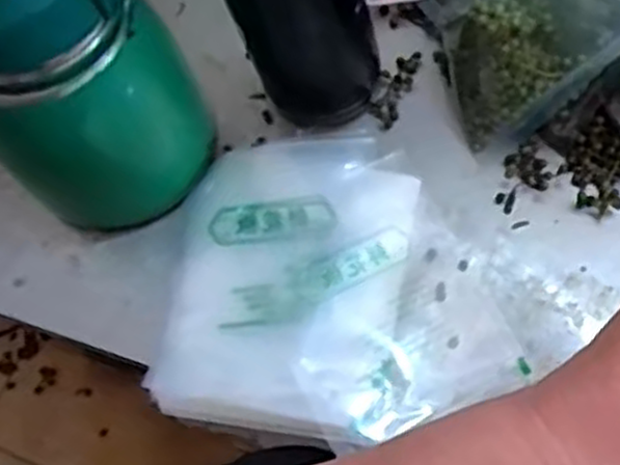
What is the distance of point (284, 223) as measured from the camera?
445 millimetres

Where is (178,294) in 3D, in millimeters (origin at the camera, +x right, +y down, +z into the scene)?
(-68, 33, 445)

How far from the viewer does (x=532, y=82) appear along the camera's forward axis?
1.362 feet

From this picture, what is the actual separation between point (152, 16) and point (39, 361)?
2.079 feet

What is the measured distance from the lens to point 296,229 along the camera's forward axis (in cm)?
44.3

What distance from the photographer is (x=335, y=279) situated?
422 mm

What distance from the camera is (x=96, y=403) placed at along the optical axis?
3.033ft

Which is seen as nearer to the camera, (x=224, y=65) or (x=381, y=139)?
(x=381, y=139)

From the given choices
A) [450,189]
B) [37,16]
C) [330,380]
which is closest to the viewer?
[37,16]

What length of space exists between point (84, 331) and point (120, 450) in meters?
0.497

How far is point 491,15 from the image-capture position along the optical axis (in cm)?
40.3

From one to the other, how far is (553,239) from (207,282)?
18.7 centimetres

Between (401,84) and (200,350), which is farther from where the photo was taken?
(401,84)

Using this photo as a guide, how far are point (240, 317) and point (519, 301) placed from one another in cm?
14.7

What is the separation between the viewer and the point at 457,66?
1.456ft

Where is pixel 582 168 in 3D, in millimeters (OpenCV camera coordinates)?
(150, -36, 434)

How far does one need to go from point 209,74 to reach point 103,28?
0.487 ft

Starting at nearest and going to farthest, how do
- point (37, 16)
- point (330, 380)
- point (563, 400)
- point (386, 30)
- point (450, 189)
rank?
1. point (563, 400)
2. point (37, 16)
3. point (330, 380)
4. point (450, 189)
5. point (386, 30)

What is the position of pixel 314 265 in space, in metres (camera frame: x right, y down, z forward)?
(0.003, 0.017, 0.430)

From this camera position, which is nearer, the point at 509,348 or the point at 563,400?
the point at 563,400

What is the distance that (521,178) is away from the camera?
0.441 metres

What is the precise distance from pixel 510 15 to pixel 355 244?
14.0 centimetres

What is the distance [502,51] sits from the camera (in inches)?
16.15
